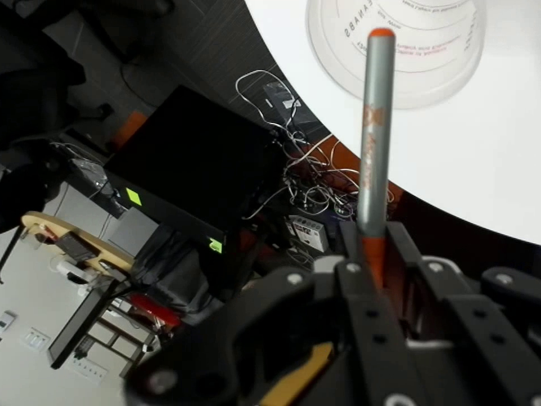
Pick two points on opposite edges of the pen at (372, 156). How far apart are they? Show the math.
Physical span ≈ 1.1 cm
Edges: (361, 156), (388, 157)
Apparent span = √((388 - 361)² + (157 - 156)²) = 27 px
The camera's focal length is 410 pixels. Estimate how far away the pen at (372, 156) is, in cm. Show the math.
Distance = focal length × physical span / apparent span = 410 × 1.1 / 27 = 16.7 cm
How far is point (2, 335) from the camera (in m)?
3.588
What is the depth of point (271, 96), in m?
1.688
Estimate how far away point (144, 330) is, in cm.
273.7
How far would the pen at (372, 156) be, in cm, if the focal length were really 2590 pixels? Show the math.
Distance = focal length × physical span / apparent span = 2590 × 1.1 / 27 = 105.5 cm
